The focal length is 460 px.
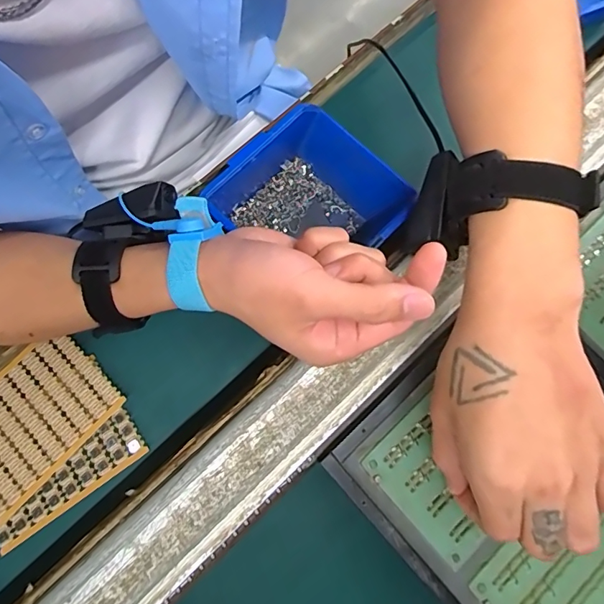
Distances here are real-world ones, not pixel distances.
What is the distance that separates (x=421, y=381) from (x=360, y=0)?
1220 mm

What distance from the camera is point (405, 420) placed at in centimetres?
33.9

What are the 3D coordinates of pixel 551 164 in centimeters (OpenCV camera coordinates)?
(13.1, -7.6, 26.8)

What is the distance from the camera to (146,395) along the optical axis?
1.191 ft

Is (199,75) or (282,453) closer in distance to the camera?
(199,75)

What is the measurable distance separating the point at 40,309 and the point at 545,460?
29.4 cm

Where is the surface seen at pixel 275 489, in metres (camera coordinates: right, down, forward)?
(-0.021, 0.119, 0.315)

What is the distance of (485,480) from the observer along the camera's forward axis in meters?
0.263

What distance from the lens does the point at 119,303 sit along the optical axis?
0.270 m

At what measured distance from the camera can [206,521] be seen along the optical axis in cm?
29.7

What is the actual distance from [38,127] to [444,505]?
360 mm

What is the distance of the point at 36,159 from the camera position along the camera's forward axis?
28.6 centimetres

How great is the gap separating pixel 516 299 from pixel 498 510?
0.109 m

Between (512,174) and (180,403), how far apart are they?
0.285 m

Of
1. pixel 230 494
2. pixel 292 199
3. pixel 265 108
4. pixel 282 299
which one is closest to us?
pixel 282 299

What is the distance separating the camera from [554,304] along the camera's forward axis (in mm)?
264

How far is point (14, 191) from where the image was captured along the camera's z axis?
0.895 ft

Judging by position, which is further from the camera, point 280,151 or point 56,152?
point 280,151

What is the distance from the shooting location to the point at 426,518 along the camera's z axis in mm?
334

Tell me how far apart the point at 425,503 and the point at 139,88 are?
363mm

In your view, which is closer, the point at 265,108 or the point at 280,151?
the point at 280,151

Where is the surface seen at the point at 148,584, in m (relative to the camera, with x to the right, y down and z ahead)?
(-0.096, 0.169, 0.287)

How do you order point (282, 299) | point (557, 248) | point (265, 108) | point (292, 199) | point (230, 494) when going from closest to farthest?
1. point (282, 299)
2. point (557, 248)
3. point (230, 494)
4. point (292, 199)
5. point (265, 108)
